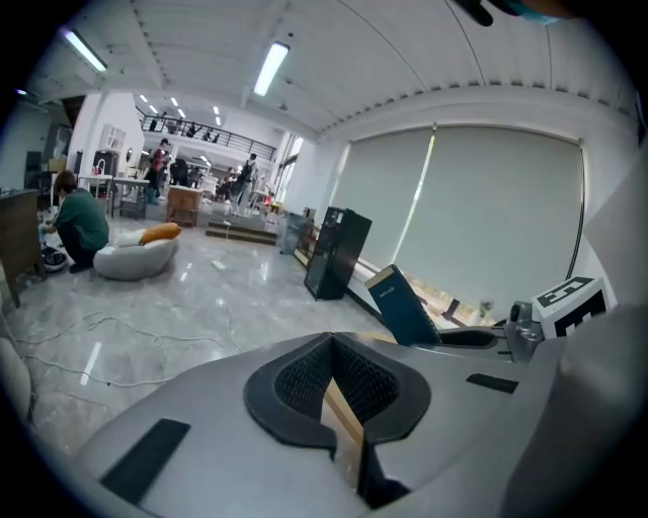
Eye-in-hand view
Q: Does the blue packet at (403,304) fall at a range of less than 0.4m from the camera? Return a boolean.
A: true
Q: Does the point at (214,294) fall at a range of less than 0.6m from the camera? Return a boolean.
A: false
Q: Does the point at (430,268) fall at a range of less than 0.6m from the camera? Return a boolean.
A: false
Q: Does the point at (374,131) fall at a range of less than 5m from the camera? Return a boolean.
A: true
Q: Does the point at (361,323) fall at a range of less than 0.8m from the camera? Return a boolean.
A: false
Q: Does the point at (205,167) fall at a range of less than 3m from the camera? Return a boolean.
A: false
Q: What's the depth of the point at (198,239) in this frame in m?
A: 2.14m
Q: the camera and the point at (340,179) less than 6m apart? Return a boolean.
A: true
